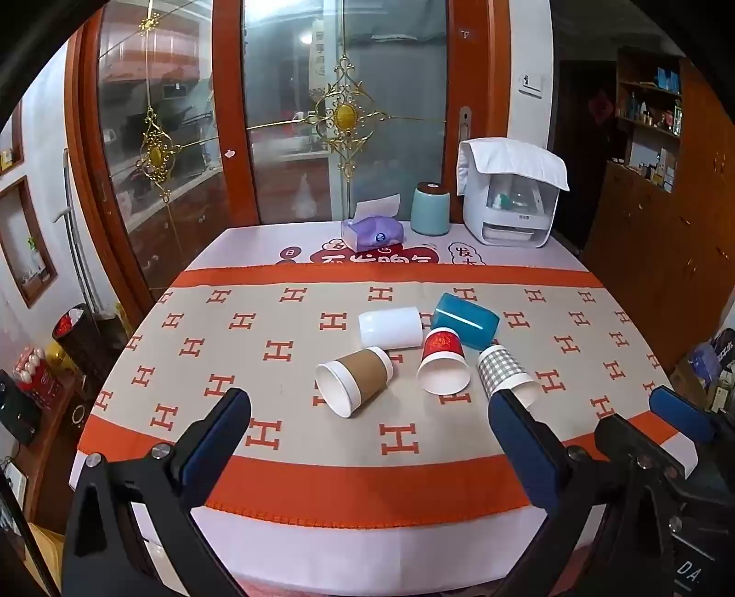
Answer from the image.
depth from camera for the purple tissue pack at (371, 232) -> 670mm or so.
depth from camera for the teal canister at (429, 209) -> 711mm or so.
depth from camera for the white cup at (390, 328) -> 411mm or so.
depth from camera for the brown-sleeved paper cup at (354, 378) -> 327mm or so.
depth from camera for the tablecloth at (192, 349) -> 435mm or so.
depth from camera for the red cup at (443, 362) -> 348mm or so.
